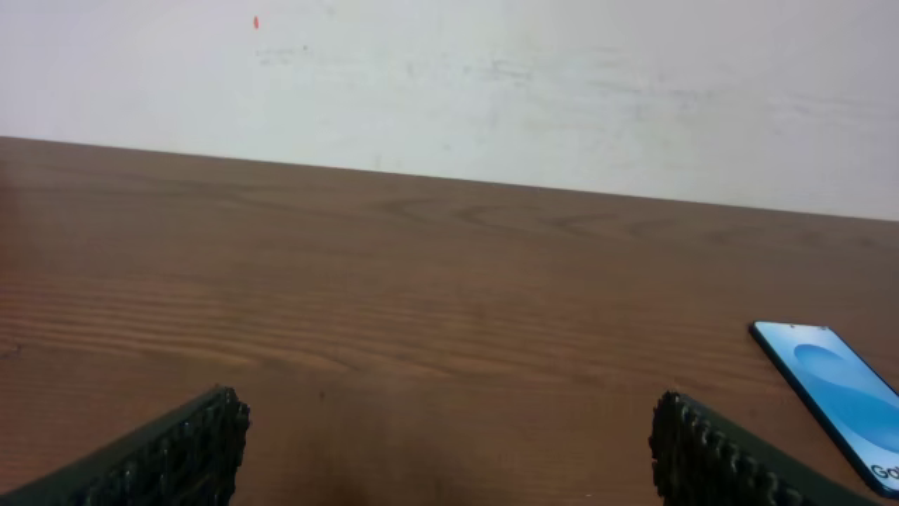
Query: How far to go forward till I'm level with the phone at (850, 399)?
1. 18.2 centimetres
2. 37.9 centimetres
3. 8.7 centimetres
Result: 1
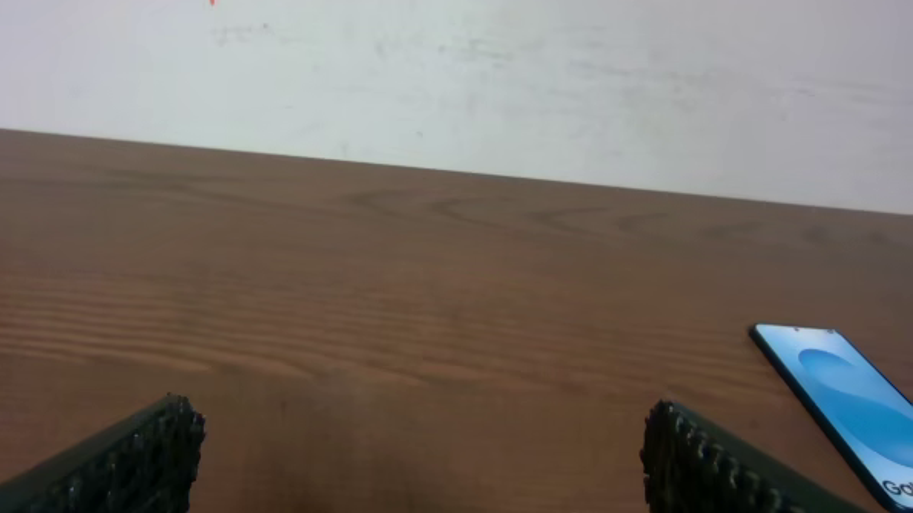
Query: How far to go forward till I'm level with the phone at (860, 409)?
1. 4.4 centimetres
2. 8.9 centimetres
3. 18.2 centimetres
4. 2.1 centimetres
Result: 3
